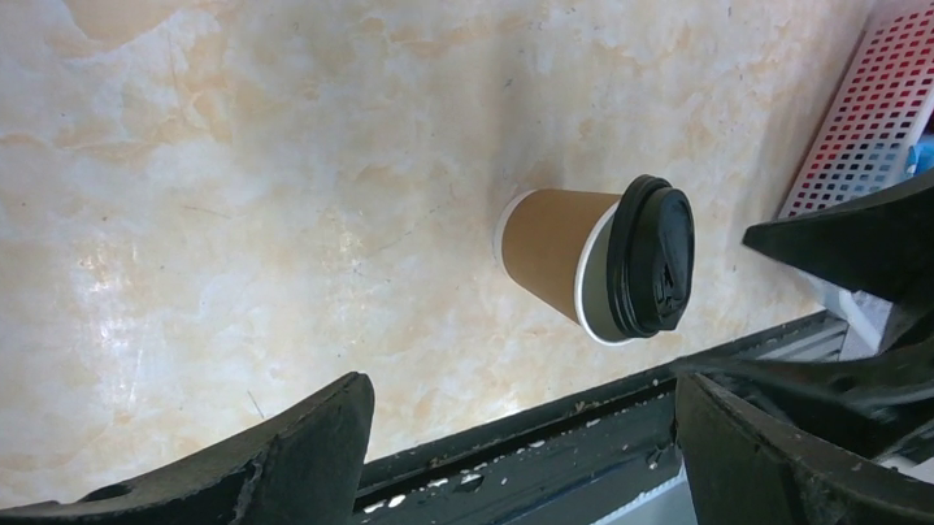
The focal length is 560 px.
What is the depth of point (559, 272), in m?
0.299
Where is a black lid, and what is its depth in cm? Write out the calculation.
Location: (648, 265)
Edge pixels: (643, 337), (657, 179)
Span in the image = sqrt((657 - 643)^2 + (337 - 179)^2) = 159 px
Physical span: about 8.4 cm
Distance from the camera = focal length * physical span / span in the image = 560 * 8.4 / 159 = 29.6 cm
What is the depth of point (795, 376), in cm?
20.8
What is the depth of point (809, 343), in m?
0.753
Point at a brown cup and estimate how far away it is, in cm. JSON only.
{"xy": [552, 233], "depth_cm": 30.9}
